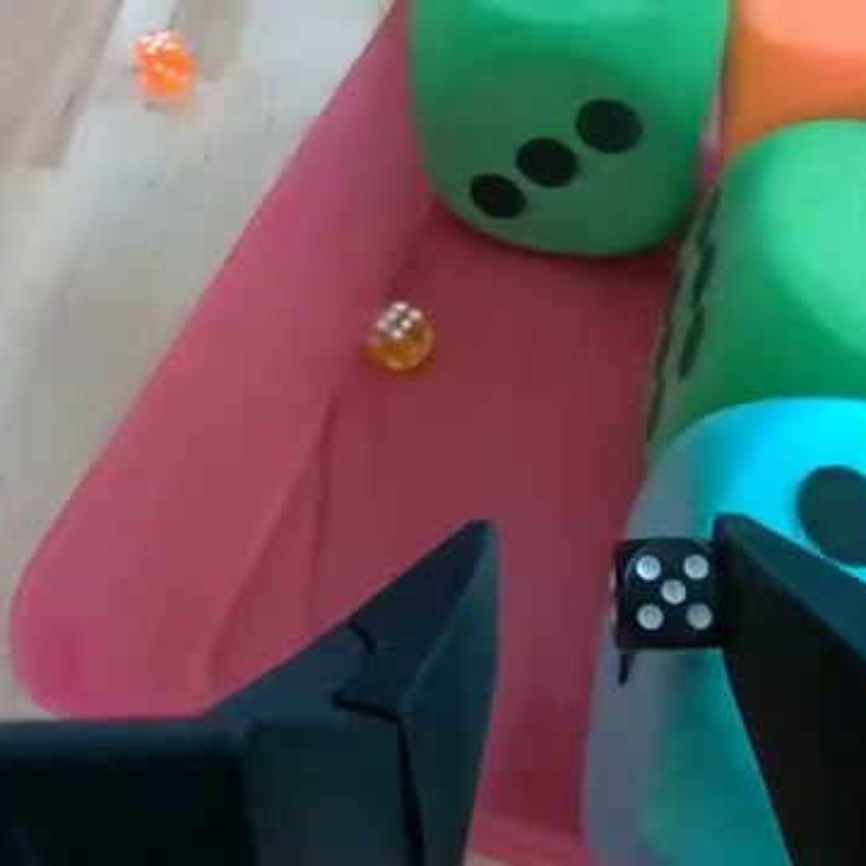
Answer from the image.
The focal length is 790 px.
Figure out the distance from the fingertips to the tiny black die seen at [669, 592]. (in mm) 8
